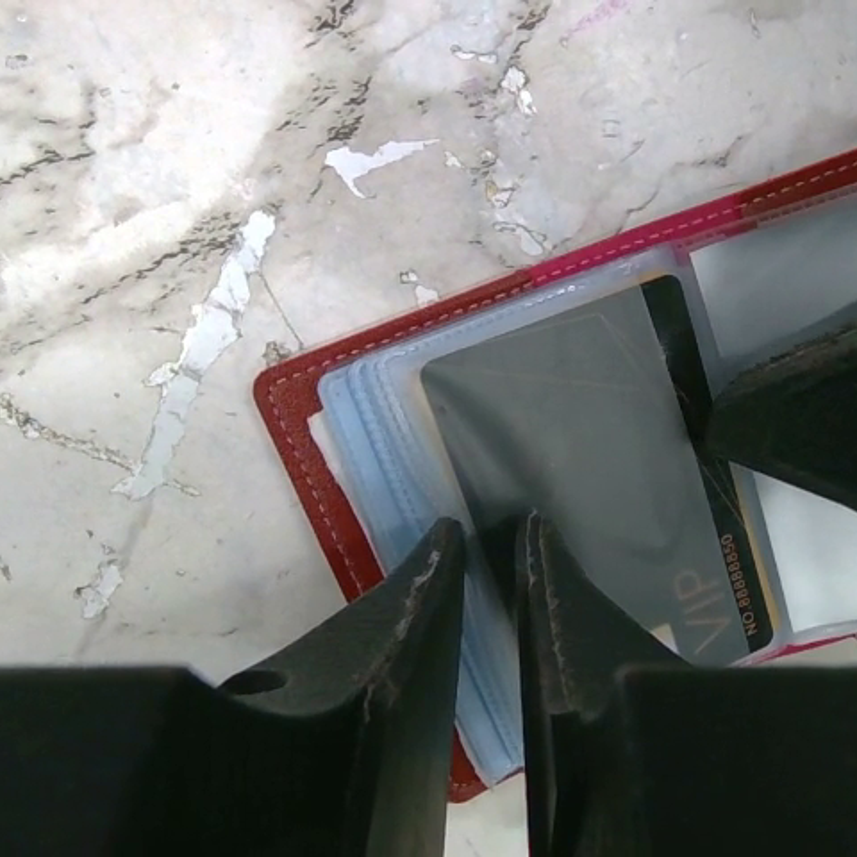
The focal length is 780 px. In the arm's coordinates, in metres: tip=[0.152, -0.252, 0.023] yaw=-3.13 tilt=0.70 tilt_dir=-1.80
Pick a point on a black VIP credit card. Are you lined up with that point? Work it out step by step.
Black VIP credit card: at (570, 402)
Going straight down, the gripper lands at: (492, 530)
Gap right in the picture ≈ 0.015 m
Gap up in the picture ≈ 0.025 m
Picture right, in the arm's axes = (cos(yaw), sin(yaw)) = (cos(-3.13), sin(-3.13)) = (-1.000, -0.012)
Picture up, in the arm's axes = (-sin(yaw), cos(yaw)) = (0.012, -1.000)
Move = gap right × picture right + gap up × picture up = 0.015 × (-1.000, -0.012) + 0.025 × (0.012, -1.000) = (-0.015, -0.025) m
Goal = tip + move = (0.152, -0.252) + (-0.015, -0.025) = (0.137, -0.277) m
Distance to move = √((-0.015)² + (-0.025)²) = 0.029 m
Lined up (within 0.02 m)? 0.029 ≥ 0.02, so no
